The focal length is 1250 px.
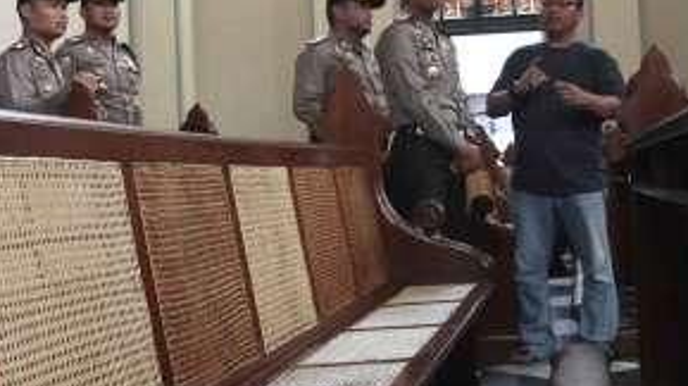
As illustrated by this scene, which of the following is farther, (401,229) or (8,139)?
(401,229)

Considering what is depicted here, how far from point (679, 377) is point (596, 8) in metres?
6.59

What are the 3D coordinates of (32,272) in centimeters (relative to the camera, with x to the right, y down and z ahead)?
(-38, 10, 155)

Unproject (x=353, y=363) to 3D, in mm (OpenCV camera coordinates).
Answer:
(20, 343, 2564)

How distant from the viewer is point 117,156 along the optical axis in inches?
75.0

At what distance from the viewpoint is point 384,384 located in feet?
7.47

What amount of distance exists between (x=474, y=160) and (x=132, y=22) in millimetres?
5695

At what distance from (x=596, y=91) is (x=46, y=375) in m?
3.27

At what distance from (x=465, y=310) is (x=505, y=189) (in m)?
3.36

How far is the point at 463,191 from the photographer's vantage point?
5.25 meters

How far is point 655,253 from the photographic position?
4087mm

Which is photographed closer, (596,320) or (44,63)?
(596,320)

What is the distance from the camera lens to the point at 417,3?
16.5ft

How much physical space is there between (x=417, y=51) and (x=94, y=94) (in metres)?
1.31

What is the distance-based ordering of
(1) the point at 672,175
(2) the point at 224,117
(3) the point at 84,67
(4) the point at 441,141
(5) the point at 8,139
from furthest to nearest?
1. (2) the point at 224,117
2. (3) the point at 84,67
3. (4) the point at 441,141
4. (1) the point at 672,175
5. (5) the point at 8,139

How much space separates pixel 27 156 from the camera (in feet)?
5.21

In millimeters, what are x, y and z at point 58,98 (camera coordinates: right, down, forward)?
(-1202, -396, 5266)

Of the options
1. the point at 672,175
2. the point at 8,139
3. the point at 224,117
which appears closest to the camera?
the point at 8,139

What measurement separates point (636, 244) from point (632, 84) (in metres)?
1.64

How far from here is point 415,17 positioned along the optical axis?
16.8ft

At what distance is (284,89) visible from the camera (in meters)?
10.7

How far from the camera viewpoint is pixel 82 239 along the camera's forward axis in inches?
67.4

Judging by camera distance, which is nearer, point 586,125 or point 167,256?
point 167,256
